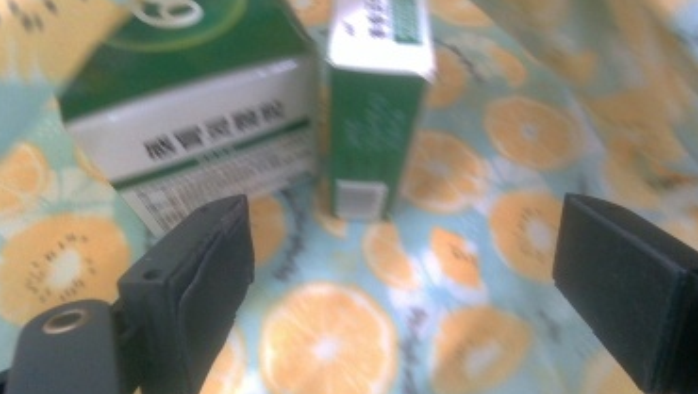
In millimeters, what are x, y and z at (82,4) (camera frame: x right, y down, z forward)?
(-70, -51, 108)

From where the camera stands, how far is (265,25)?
131 millimetres

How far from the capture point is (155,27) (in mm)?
125

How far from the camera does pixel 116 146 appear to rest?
4.81 inches

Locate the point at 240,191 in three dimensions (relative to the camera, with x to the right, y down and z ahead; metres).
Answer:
(-0.045, -0.002, 0.173)

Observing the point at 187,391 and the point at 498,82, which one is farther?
the point at 498,82

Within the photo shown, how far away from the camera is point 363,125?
0.415 feet

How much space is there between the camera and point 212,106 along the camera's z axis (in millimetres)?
126

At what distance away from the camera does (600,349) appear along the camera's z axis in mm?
163

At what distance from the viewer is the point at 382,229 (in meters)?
0.183

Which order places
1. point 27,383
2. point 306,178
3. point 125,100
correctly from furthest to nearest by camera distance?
point 306,178 → point 125,100 → point 27,383

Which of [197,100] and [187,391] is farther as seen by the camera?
[197,100]

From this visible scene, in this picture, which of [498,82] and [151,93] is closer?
[151,93]

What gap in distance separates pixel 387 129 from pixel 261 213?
80mm

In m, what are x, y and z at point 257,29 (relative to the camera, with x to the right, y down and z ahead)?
(-0.029, -0.054, 0.130)

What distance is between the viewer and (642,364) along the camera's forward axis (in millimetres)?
68

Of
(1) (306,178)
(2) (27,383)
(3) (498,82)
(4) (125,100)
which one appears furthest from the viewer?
(3) (498,82)

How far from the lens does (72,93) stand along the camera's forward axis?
0.112 metres

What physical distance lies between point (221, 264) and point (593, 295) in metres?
0.075

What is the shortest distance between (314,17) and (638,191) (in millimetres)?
202

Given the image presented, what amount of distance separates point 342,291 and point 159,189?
0.261ft

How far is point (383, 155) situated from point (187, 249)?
8.2cm

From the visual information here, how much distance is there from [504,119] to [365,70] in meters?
0.139
